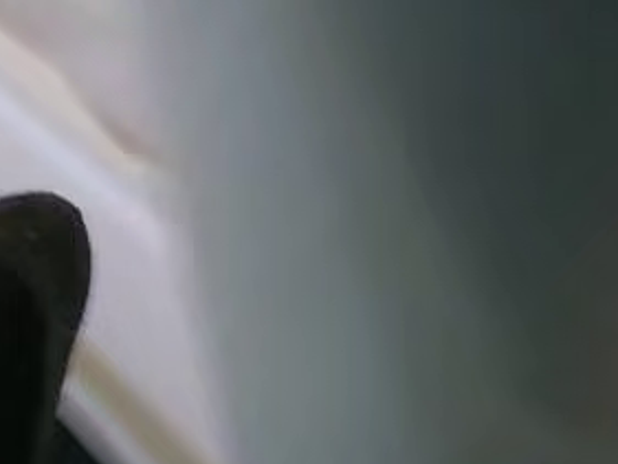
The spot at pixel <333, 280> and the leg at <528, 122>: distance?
2.3 cm.

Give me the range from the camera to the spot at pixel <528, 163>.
5.9 cm.

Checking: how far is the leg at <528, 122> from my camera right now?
5.9 cm.

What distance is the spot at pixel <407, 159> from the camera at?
6.4 cm.

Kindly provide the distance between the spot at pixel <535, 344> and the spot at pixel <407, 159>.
1.5 cm.

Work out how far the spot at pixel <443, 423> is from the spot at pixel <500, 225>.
1.6 cm.

